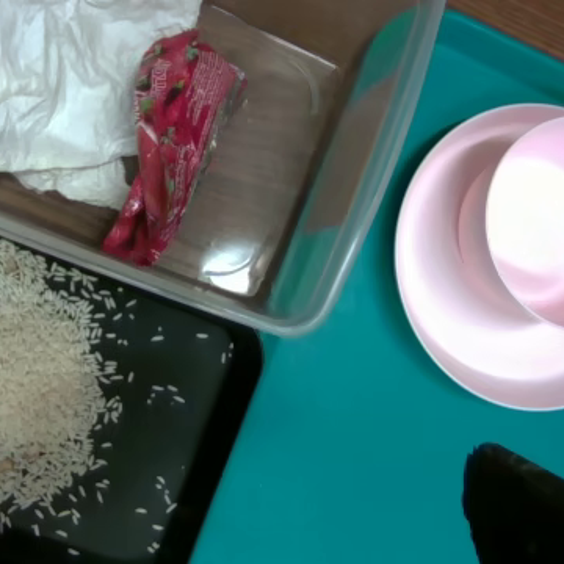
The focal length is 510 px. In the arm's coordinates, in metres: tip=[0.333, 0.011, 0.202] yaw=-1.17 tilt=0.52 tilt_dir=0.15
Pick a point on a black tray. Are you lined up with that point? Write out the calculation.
Black tray: at (171, 437)
Spot straight below the gripper: (174, 355)
Gap right in the image ≈ -0.001 m
Gap up in the image ≈ -0.048 m
Image right, in the arm's axes = (cos(yaw), sin(yaw)) = (cos(-1.17), sin(-1.17)) = (0.390, -0.921)
Image up, in the arm's axes = (-sin(yaw), cos(yaw)) = (0.921, 0.390)
Move = gap right × image right + gap up × image up = -0.001 × (0.390, -0.921) + (-0.048) × (0.921, 0.390) = (-0.045, -0.018) m
Goal = tip + move = (0.333, 0.011) + (-0.045, -0.018) = (0.288, -0.007) m
Distance to move = √((-0.045)² + (-0.018)²) = 0.048 m
Lined up (within 0.02 m)? 0.048 ≥ 0.02, so no
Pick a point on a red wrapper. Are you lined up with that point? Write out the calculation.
Red wrapper: at (188, 85)
Spot straight below the gripper: (174, 355)
Gap right in the image ≈ 0.004 m
Gap up in the image ≈ 0.143 m
Image right, in the arm's axes = (cos(yaw), sin(yaw)) = (cos(-1.17), sin(-1.17)) = (0.390, -0.921)
Image up, in the arm's axes = (-sin(yaw), cos(yaw)) = (0.921, 0.390)
Move = gap right × image right + gap up × image up = 0.004 × (0.390, -0.921) + 0.143 × (0.921, 0.390) = (0.133, 0.052) m
Goal = tip + move = (0.333, 0.011) + (0.133, 0.052) = (0.466, 0.063) m
Distance to move = √(0.133² + 0.052²) = 0.143 m
Lined up (within 0.02 m)? 0.143 ≥ 0.02, so no
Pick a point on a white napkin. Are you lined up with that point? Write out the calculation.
White napkin: at (28, 61)
Spot straight below the gripper: (174, 355)
Gap right in the image ≈ -0.077 m
Gap up in the image ≈ 0.153 m
Image right, in the arm's axes = (cos(yaw), sin(yaw)) = (cos(-1.17), sin(-1.17)) = (0.390, -0.921)
Image up, in the arm's axes = (-sin(yaw), cos(yaw)) = (0.921, 0.390)
Move = gap right × image right + gap up × image up = -0.077 × (0.390, -0.921) + 0.153 × (0.921, 0.390) = (0.111, 0.131) m
Goal = tip + move = (0.333, 0.011) + (0.111, 0.131) = (0.444, 0.142) m
Distance to move = √(0.111² + 0.131²) = 0.172 m
Lined up (within 0.02 m)? 0.172 ≥ 0.02, so no
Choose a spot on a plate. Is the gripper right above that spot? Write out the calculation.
Plate: at (538, 367)
Spot straight below the gripper: (174, 355)
Gap right in the image ≈ 0.230 m
Gap up in the image ≈ -0.008 m
Image right, in the arm's axes = (cos(yaw), sin(yaw)) = (cos(-1.17), sin(-1.17)) = (0.390, -0.921)
Image up, in the arm's axes = (-sin(yaw), cos(yaw)) = (0.921, 0.390)
Move = gap right × image right + gap up × image up = 0.230 × (0.390, -0.921) + (-0.008) × (0.921, 0.390) = (0.082, -0.215) m
Goal = tip + move = (0.333, 0.011) + (0.082, -0.215) = (0.415, -0.204) m
Distance to move = √(0.082² + (-0.215)²) = 0.230 m
Lined up (within 0.02 m)? 0.230 ≥ 0.02, so no
